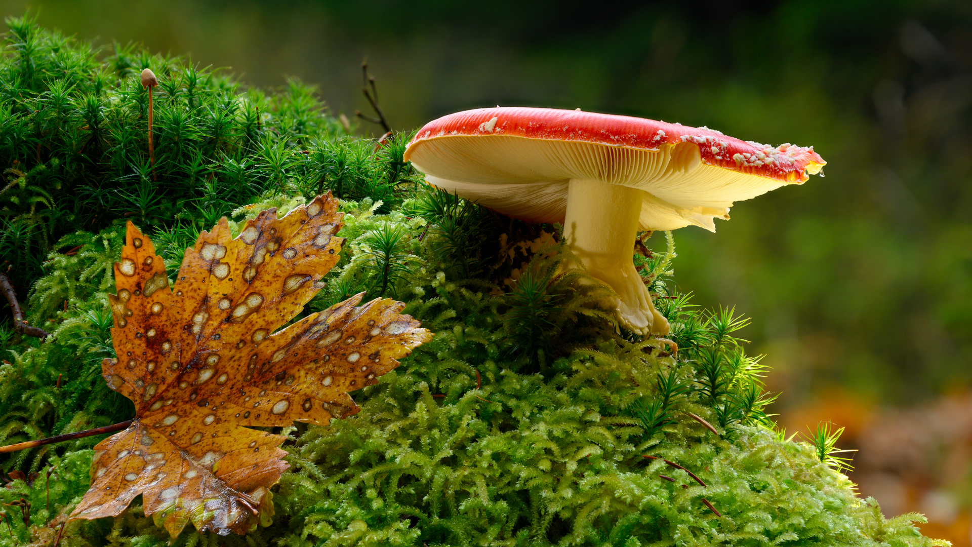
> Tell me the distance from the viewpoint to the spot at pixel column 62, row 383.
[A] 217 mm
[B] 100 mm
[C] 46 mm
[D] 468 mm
A
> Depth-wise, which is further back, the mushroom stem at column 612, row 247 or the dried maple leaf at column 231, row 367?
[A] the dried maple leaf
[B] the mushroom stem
B
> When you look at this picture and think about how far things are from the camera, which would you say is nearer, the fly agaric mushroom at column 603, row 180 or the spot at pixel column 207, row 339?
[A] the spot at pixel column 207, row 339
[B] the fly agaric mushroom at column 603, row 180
A
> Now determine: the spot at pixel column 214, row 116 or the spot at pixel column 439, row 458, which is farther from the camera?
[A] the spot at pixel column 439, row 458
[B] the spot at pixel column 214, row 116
B
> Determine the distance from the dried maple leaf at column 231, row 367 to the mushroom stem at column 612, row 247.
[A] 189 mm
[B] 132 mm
B
